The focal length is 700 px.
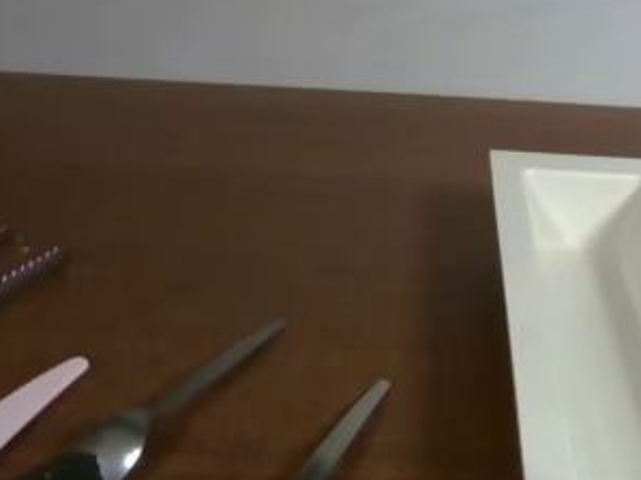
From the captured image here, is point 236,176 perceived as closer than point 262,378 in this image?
No

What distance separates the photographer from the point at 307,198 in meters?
0.462

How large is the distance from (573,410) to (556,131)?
29.8cm

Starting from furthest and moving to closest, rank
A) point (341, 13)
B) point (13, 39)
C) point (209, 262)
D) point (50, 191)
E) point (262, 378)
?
1. point (13, 39)
2. point (341, 13)
3. point (50, 191)
4. point (209, 262)
5. point (262, 378)

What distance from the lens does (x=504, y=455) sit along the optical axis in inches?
11.07

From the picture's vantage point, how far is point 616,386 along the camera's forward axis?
0.305 meters

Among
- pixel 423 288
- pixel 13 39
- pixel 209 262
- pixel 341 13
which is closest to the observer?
pixel 423 288

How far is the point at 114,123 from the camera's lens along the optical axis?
0.569 metres

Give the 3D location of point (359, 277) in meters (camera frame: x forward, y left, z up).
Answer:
(0.388, -0.022, -0.021)

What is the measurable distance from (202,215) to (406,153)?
0.155m

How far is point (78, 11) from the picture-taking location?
2.013 feet

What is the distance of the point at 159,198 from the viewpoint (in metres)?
0.469

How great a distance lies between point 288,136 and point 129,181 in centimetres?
11.9

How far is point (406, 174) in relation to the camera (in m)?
0.485

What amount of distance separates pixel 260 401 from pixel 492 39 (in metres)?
0.384

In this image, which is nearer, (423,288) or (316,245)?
(423,288)

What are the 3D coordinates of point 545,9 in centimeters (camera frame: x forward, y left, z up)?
(54.5, -18.3, 18.8)

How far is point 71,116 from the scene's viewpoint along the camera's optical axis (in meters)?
0.579

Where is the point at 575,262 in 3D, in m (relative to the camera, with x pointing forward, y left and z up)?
(0.385, -0.147, -0.013)

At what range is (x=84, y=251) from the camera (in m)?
0.424

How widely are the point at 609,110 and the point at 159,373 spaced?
428 mm

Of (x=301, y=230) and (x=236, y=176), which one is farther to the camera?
(x=236, y=176)

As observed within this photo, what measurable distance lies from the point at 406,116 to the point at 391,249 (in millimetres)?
191
